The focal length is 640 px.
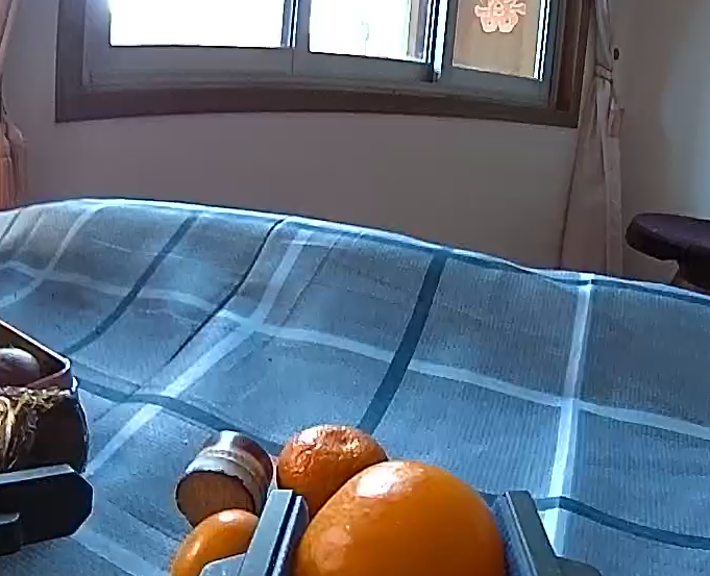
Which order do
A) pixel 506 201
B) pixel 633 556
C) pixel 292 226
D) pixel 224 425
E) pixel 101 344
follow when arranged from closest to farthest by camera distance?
1. pixel 633 556
2. pixel 224 425
3. pixel 101 344
4. pixel 292 226
5. pixel 506 201

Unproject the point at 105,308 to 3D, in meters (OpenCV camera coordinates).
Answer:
(-0.180, 0.013, 0.437)

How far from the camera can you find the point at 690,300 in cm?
38.2

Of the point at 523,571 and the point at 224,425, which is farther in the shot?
the point at 224,425

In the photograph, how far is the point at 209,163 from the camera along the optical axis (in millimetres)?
1410

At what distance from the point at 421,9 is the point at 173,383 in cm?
174.4

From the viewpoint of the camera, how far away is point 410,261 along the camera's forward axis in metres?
0.44

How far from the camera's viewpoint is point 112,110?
1.23 meters

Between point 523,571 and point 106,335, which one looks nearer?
point 523,571

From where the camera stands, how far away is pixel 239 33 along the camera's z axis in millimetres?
1468

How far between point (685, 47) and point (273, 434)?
2469 mm

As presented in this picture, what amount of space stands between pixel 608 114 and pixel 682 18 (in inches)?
21.22

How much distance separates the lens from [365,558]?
9.1cm

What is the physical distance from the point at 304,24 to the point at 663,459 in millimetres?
1458

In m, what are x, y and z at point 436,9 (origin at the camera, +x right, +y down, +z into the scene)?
(0.233, -0.844, 1.794)

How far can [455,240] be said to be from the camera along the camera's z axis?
201.8 cm

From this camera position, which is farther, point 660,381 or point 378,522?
point 660,381

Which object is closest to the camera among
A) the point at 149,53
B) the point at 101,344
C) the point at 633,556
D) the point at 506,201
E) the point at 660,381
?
the point at 633,556

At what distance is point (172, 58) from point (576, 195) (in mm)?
1601

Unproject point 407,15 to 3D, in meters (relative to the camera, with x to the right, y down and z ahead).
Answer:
(0.145, -0.818, 1.787)

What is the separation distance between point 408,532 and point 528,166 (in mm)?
2201

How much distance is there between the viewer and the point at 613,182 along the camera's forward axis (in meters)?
2.26

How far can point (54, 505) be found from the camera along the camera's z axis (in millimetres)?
134
